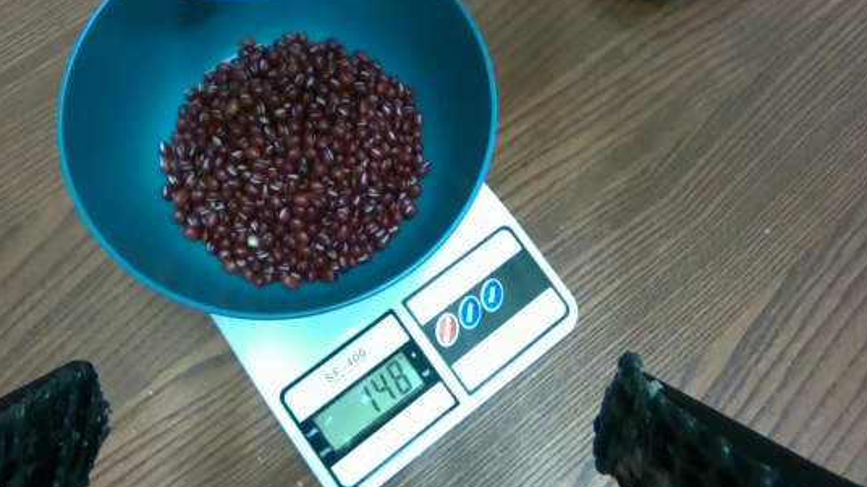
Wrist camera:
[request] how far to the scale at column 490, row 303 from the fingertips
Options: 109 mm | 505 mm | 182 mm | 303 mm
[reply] 182 mm
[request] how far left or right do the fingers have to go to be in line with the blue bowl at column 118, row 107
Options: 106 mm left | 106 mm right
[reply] 106 mm left
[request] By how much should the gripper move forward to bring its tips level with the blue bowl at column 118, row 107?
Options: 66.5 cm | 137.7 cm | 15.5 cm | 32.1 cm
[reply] 15.5 cm
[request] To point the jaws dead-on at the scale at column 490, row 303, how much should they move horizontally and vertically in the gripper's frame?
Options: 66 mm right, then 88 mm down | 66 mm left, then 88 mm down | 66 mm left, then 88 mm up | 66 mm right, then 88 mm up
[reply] 66 mm right, then 88 mm down
